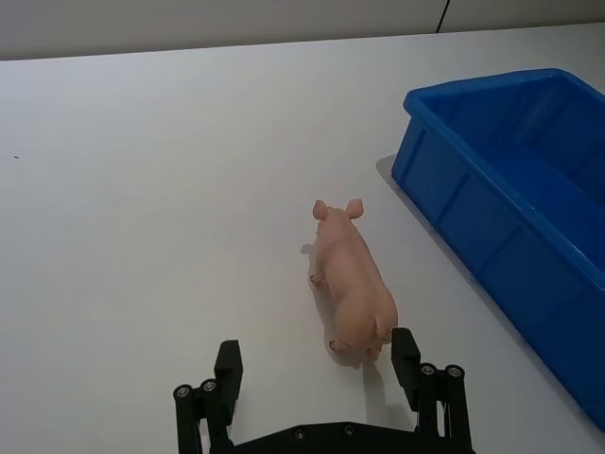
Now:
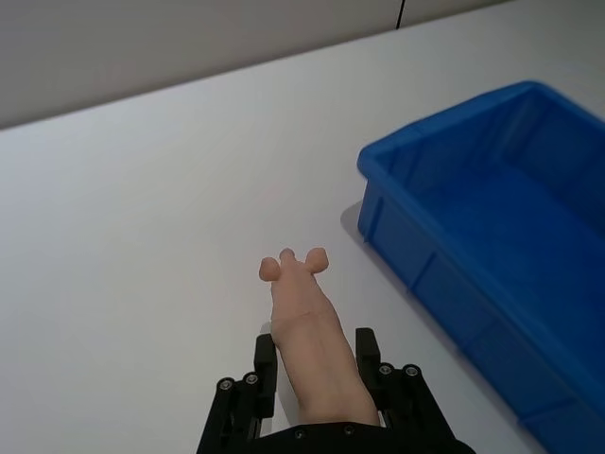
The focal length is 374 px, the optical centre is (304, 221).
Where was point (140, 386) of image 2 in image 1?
[195, 258]
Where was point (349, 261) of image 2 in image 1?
[381, 198]
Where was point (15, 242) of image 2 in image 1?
[95, 136]
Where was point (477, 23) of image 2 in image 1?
[510, 38]
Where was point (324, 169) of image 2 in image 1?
[365, 127]
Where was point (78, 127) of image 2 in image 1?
[153, 60]
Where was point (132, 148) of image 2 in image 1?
[198, 84]
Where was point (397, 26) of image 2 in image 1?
[437, 31]
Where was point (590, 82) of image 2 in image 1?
out of view
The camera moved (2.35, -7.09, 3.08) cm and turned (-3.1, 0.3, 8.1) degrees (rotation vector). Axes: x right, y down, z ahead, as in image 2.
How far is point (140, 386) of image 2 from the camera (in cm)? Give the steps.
In image 1: (195, 258)
Lens distortion: small
Corrected for the turn = (195, 258) rotated by (3.1, -0.3, -8.1) degrees = (198, 253)
Parallax in y = 253 − 386 = -133 px
Pixels from centre = 253 − 221 = 32 px
Depth = (focal length × move down − pixels from centre × move ahead) / parallax = (374 × (-7.09) − 32 × 3.08) / (-133) = (-2651.66 − 98.56) / (-133) = -2750.22 / (-133) = 20.7 cm
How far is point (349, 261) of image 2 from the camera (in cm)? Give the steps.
In image 1: (381, 198)
Lens distortion: small
Corrected for the turn = (381, 198) rotated by (3.1, -0.3, -8.1) degrees = (374, 167)
Parallax in y = 167 − 261 = -94 px
Pixels from centre = 167 − 221 = -54 px
Depth = (focal length × move down − pixels from centre × move ahead) / parallax = (374 × (-7.09) − (-54) × 3.08) / (-94) = (-2651.66 − (-166.32)) / (-94) = -2485.34 / (-94) = 26.4 cm
